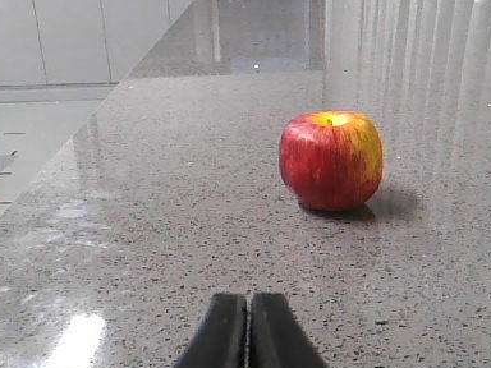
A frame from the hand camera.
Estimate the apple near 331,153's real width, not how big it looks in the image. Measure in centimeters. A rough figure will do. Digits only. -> 7
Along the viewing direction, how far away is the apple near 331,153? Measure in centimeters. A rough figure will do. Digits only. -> 41
